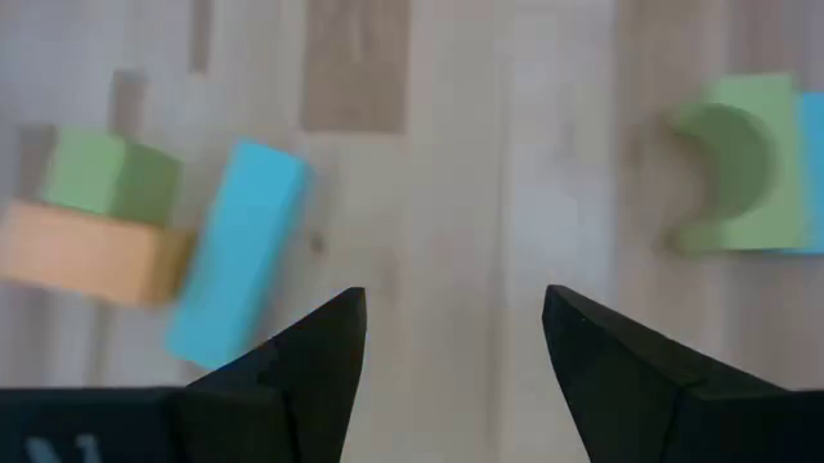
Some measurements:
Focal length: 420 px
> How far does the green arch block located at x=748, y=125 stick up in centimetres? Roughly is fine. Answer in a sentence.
The green arch block located at x=748, y=125 stands 3 centimetres high.
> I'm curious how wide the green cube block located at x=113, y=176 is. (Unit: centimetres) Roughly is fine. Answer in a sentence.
A grasp on the green cube block located at x=113, y=176 requires a jaw opening of about 3 centimetres.
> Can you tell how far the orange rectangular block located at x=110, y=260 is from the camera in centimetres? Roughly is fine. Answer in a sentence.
The orange rectangular block located at x=110, y=260 lies at roughly 15 centimetres from the camera.
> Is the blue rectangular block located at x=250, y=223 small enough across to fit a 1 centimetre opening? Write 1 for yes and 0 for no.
0
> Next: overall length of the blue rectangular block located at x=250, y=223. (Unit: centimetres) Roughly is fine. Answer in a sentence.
End to end, the blue rectangular block located at x=250, y=223 spans about 9 centimetres.
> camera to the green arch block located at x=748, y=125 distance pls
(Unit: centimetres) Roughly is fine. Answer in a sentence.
Relative to the camera, the green arch block located at x=748, y=125 sits at a depth of 14 centimetres.
